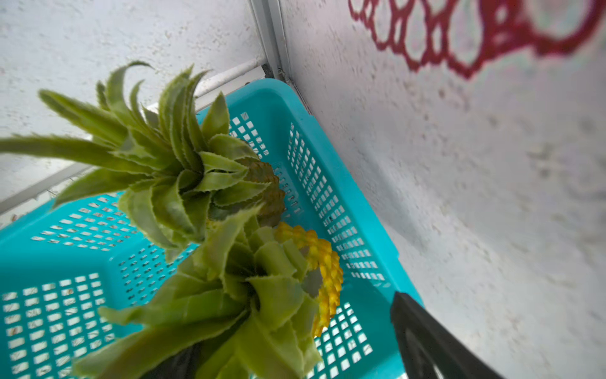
Q: Is the pineapple at (188, 172) on the gripper's line, within 3 centimetres? Reply YES or NO.
A: NO
Q: how far forward along the approach axis is the pineapple at (188, 172) relative to the finger tips
Reply in plain English.
A: The pineapple at (188, 172): 4.7 centimetres.
